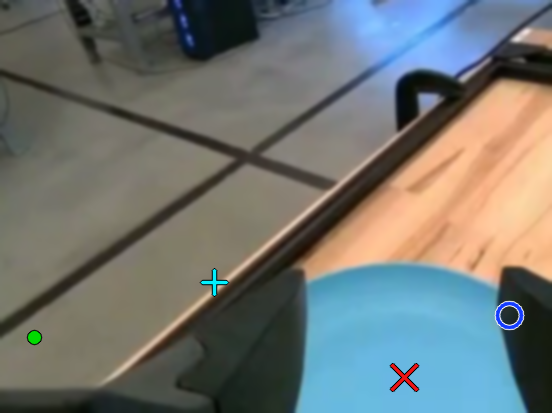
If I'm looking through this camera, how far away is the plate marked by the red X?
0.39 m
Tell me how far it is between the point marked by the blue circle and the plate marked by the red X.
0.32 m
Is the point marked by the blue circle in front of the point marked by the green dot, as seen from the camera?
yes
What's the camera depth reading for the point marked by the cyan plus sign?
1.88 m
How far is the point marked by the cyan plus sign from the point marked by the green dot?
0.59 m
